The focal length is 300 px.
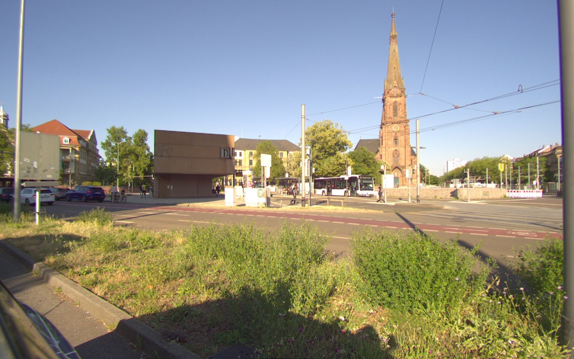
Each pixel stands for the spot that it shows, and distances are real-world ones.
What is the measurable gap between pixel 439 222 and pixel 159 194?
32335 mm

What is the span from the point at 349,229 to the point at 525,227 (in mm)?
7057

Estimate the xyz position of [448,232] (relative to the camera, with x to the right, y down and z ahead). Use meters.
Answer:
(5.51, 1.74, 9.92)

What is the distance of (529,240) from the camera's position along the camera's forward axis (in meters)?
8.22

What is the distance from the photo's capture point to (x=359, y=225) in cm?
1144

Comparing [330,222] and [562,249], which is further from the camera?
[330,222]

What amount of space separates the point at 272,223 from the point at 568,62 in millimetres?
10625

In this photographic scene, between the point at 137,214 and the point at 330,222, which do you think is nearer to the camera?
the point at 330,222

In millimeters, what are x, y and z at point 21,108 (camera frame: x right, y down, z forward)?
(-10525, -2739, 12013)

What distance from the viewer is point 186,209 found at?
20036 mm

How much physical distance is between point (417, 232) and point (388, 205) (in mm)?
15770

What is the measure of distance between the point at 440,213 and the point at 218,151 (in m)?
25.4

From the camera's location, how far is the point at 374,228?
429 inches

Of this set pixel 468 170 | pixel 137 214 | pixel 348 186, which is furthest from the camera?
pixel 348 186

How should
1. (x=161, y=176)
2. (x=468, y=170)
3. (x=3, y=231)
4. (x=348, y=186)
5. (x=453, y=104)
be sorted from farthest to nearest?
1. (x=348, y=186)
2. (x=161, y=176)
3. (x=468, y=170)
4. (x=453, y=104)
5. (x=3, y=231)

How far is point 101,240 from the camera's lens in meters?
8.01

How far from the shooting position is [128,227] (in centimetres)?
1168

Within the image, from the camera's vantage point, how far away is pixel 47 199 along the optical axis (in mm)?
24681

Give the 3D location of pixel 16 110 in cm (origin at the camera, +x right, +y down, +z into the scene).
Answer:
(-1060, -263, 1187)

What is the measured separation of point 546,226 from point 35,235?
1726 centimetres

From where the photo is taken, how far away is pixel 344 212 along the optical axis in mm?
16823

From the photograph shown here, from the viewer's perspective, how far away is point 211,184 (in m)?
39.4

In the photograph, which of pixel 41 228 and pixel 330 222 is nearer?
pixel 41 228
